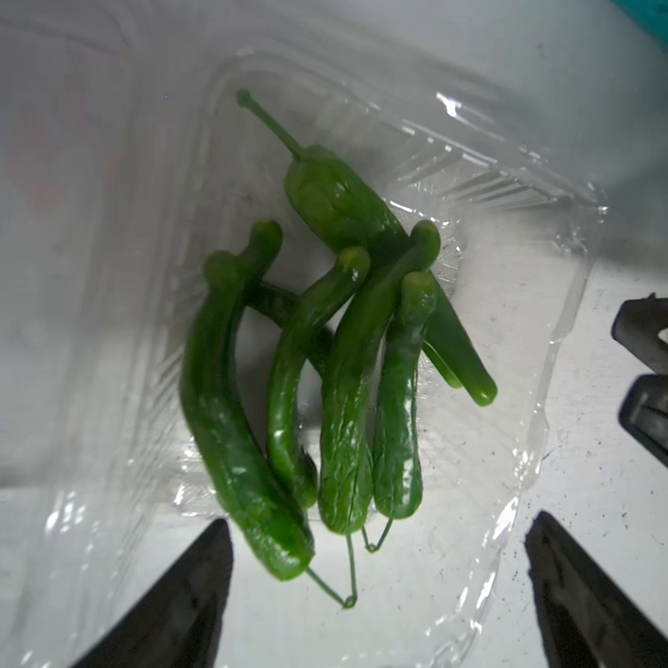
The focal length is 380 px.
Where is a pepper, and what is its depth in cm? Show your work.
Pixel: (351, 366)
Edge pixels: (324, 524), (396, 259)
Span in the image = sqrt((396 - 324)**2 + (524 - 259)**2) = 275 px
Actual span ~ 8.9 cm
Depth = focal length * actual span / span in the image = 380 * 8.9 / 275 = 12.3 cm
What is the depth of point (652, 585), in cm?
27.2
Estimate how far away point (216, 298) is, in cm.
12.0
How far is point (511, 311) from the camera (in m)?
0.19
